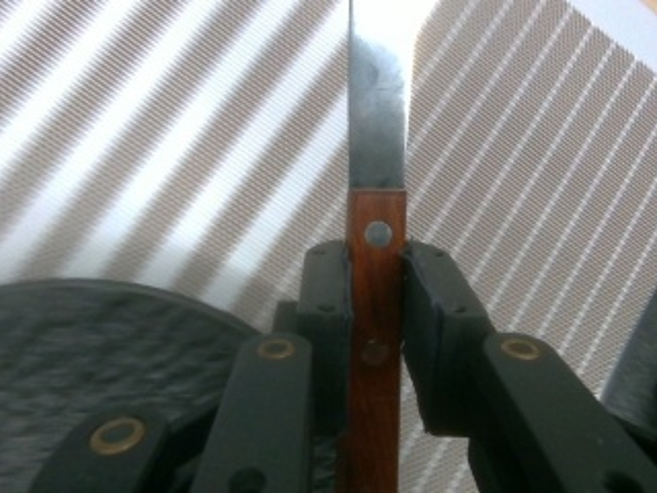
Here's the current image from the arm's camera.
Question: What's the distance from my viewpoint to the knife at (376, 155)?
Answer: approximately 8.6 centimeters

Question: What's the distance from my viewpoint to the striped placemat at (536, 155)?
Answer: approximately 19.2 centimeters

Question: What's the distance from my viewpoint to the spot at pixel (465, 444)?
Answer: approximately 17.9 centimeters

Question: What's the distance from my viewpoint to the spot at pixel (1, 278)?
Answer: approximately 15.6 centimeters

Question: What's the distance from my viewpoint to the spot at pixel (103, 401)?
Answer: approximately 14.6 centimeters

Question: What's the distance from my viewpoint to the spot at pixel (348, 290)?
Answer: approximately 7.6 centimeters

